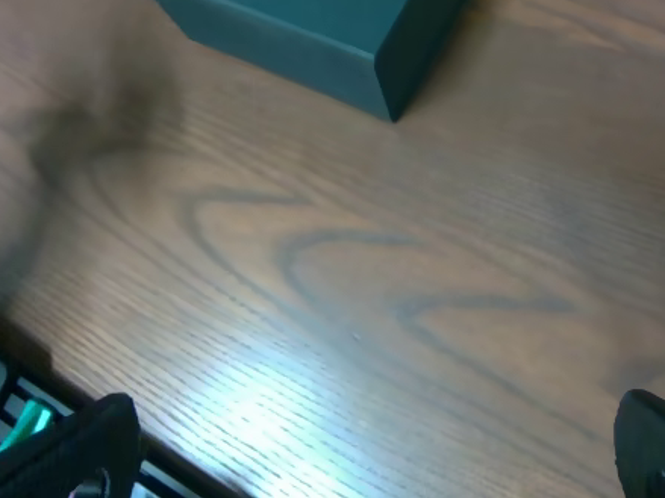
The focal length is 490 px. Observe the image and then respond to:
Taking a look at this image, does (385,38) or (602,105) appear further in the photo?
(602,105)

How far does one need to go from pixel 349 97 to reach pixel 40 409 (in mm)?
314

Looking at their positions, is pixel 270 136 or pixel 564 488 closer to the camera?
pixel 564 488

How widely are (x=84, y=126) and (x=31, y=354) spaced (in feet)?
0.645

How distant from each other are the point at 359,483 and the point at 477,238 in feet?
0.572

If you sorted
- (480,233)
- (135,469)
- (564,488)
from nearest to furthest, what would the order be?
(135,469), (564,488), (480,233)

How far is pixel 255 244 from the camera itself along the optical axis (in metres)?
0.369

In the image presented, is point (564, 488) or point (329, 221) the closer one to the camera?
point (564, 488)

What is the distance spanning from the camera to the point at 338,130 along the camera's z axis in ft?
1.212

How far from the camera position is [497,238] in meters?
0.317

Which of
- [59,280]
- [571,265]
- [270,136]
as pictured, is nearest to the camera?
[571,265]

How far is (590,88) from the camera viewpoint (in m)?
0.321

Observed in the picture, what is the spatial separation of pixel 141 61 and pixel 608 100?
0.379m

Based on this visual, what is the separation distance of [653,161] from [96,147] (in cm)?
43.0

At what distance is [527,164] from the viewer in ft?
1.056

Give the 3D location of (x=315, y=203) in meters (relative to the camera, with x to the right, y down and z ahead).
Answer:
(-0.011, -0.033, 0.361)

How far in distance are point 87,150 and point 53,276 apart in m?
0.110

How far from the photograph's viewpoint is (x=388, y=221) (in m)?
0.342

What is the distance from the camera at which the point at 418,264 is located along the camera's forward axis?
12.93 inches

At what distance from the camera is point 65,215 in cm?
42.9

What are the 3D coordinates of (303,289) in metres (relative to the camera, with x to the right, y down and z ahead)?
(-0.019, 0.029, 0.349)

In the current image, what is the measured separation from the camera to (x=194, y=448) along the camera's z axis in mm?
346

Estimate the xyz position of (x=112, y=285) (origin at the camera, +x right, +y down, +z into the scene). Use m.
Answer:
(-0.171, 0.029, 0.399)
